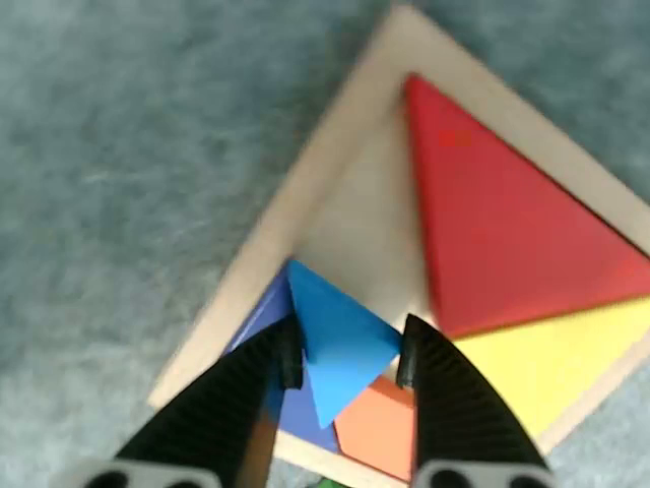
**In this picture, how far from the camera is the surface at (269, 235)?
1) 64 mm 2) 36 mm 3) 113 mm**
3

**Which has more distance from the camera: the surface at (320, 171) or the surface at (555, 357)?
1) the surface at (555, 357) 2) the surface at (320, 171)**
1

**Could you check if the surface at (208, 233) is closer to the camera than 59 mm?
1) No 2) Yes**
1

